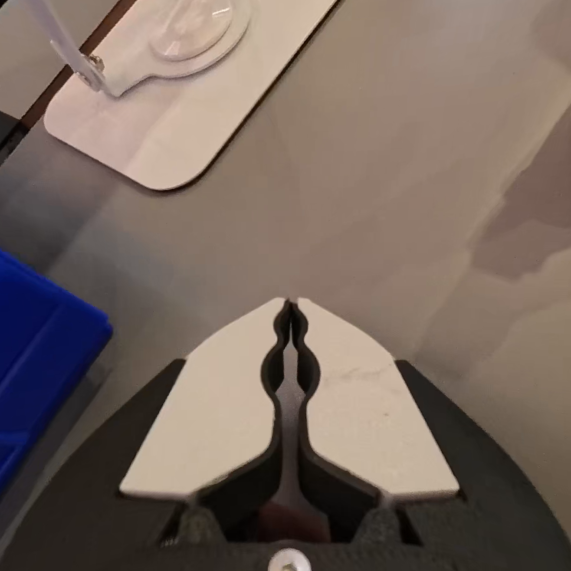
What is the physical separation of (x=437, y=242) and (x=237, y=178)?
0.118 m

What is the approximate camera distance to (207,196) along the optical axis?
0.215 meters

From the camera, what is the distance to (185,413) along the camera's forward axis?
0.248 ft

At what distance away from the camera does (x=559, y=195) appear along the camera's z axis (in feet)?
0.515

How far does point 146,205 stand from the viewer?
0.226 m

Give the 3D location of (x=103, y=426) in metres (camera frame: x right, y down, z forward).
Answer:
(-0.039, 0.031, 0.072)

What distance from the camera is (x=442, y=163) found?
0.591ft

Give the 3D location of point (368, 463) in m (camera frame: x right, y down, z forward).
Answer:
(0.016, 0.035, 0.064)

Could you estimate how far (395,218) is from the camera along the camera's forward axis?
174mm

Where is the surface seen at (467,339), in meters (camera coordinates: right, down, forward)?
(0.076, 0.024, 0.141)

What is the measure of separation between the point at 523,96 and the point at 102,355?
252 millimetres

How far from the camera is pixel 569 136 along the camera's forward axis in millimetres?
168

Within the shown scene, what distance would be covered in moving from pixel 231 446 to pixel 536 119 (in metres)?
0.202

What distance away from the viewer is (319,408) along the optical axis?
77 mm

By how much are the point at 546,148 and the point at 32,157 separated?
0.329 m

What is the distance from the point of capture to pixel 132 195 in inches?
9.16
